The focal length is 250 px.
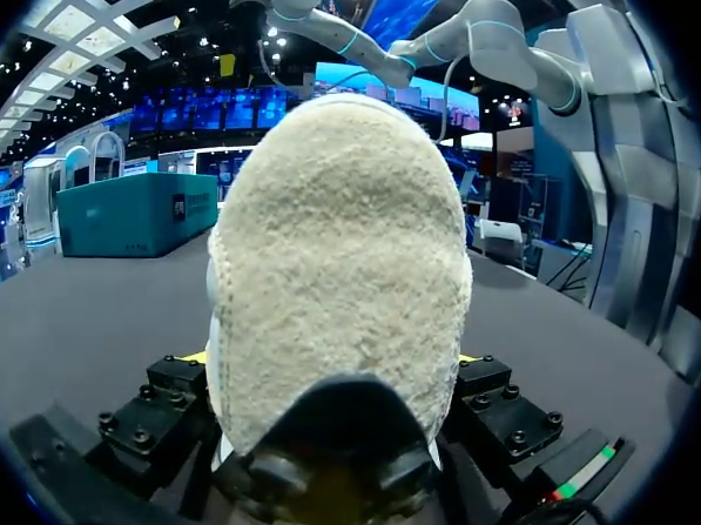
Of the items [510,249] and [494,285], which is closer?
[494,285]

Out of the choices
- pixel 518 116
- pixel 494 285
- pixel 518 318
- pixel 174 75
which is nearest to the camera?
pixel 518 318

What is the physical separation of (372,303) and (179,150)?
623.2cm

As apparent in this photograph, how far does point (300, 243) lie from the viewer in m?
0.048

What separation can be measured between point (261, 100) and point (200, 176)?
5.468 metres

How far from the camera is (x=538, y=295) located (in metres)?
0.263

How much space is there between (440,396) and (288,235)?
5.1 centimetres

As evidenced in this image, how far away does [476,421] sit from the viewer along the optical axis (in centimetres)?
5.4

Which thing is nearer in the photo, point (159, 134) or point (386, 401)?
point (386, 401)

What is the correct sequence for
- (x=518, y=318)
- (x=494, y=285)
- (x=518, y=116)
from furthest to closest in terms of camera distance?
(x=518, y=116), (x=494, y=285), (x=518, y=318)

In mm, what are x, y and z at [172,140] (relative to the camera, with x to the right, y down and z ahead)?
(-4046, -2784, 4071)

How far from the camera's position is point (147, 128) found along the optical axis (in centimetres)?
371.3

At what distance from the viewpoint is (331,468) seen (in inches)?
1.58

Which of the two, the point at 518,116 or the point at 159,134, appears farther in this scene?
the point at 159,134

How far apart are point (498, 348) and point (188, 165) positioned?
6.090 metres

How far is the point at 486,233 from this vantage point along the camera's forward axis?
63.27 inches

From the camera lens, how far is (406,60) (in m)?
0.509

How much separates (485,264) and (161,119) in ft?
21.650

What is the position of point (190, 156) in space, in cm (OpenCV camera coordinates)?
(-356.2, -236.8, 436.6)

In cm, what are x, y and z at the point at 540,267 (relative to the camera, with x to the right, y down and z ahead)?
(89.1, 2.7, 91.2)

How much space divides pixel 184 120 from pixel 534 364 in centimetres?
638.3

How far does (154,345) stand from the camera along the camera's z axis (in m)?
0.131

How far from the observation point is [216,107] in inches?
163.91
